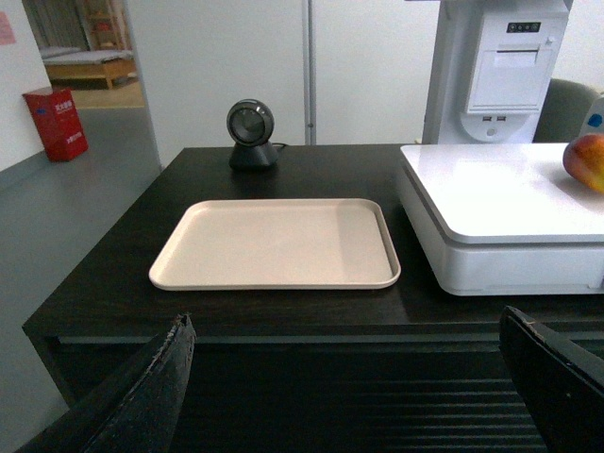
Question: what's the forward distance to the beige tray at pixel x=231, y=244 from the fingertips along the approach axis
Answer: 36.6 cm.

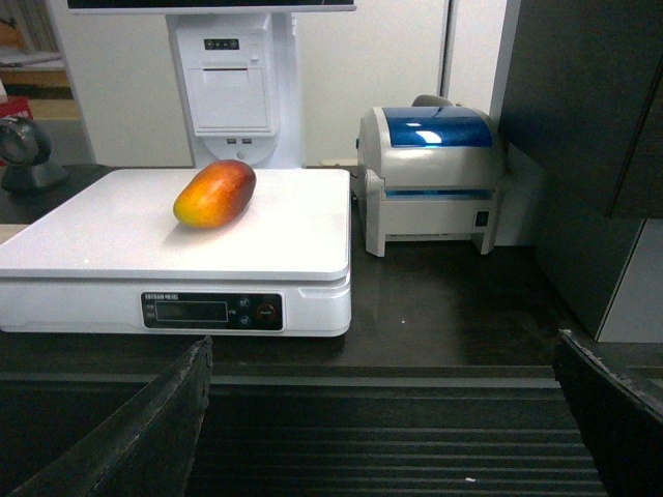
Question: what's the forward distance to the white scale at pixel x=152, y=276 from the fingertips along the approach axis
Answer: 23.6 cm.

